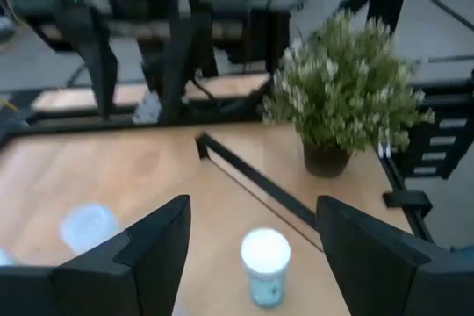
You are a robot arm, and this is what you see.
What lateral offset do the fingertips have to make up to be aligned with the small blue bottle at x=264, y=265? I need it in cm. right by 0.9 cm
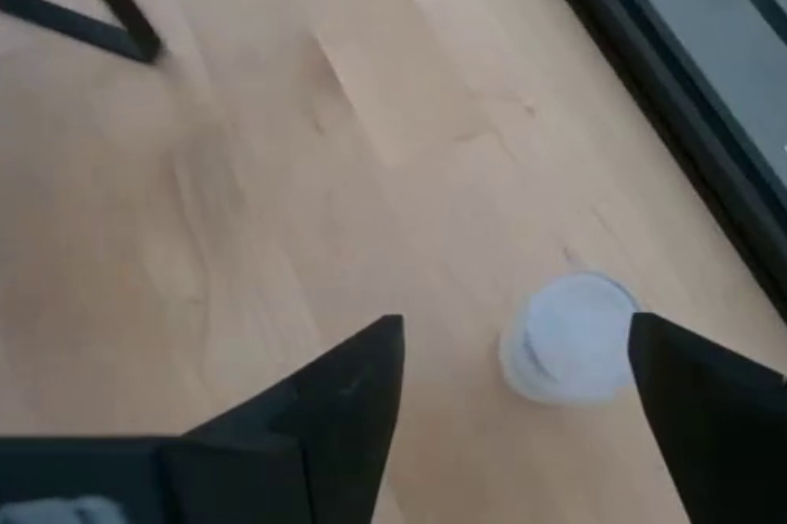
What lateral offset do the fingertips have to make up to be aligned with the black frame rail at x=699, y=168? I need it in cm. right by 8.4 cm
